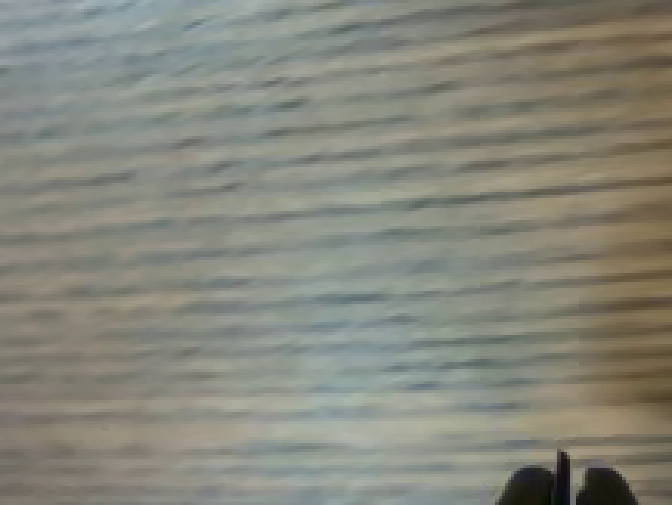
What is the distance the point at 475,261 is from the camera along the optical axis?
4.04 inches

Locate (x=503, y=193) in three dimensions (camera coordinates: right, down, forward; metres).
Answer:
(0.017, -0.006, 0.098)

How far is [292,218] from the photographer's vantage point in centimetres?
10.8

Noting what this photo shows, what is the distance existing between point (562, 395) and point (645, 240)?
0.021 metres

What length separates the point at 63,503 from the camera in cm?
14.1

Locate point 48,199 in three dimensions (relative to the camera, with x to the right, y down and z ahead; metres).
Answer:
(-0.030, -0.006, 0.118)

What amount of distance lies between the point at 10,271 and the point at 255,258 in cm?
3.0

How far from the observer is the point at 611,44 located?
8.7 centimetres

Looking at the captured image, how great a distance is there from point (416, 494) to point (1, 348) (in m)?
0.052

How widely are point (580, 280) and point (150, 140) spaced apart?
0.047 m

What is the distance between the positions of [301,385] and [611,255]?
0.040 m

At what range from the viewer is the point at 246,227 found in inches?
4.36

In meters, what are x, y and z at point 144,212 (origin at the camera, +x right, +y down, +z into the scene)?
(-0.019, -0.005, 0.115)

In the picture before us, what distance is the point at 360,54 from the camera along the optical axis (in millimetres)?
97

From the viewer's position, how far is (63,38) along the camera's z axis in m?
0.108

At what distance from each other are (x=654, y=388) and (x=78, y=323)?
6.6cm

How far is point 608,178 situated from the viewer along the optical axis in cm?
9.3

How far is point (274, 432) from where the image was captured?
0.123 m
